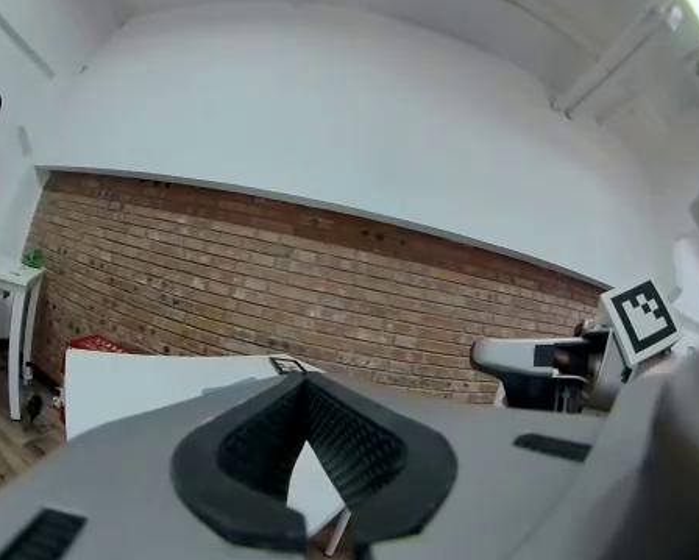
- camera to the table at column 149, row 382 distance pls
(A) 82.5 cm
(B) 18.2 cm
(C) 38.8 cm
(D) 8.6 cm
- (C)
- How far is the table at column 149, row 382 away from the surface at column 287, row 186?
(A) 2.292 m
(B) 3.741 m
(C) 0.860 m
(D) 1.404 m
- (C)
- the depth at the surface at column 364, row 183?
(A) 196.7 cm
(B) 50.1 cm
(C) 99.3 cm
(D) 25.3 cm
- (C)
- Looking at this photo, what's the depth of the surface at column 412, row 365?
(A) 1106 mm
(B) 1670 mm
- (A)
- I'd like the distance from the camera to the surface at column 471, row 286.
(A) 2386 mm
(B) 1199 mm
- (B)
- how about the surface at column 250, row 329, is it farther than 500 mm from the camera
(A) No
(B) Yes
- (B)
